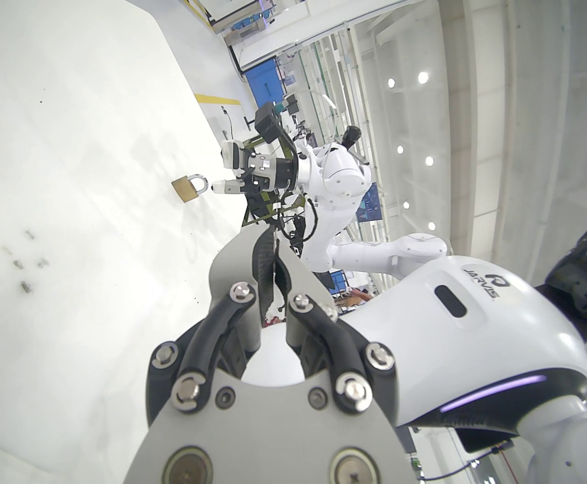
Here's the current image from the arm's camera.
### Estimate depth: the spot at (414,414). Measure in centimeters.
Approximately 33cm.

### Determine the additional camera distance of the spot at (364,66) over the spot at (332,9). Measure in centimeters.
Approximately 65cm.

### Give me the direct distance from the spot at (446,98) to the spot at (414,414). Measure in centimeters.
Approximately 473cm.

### please estimate depth for the spot at (427,107)
Measure in centimeters.
Approximately 376cm.

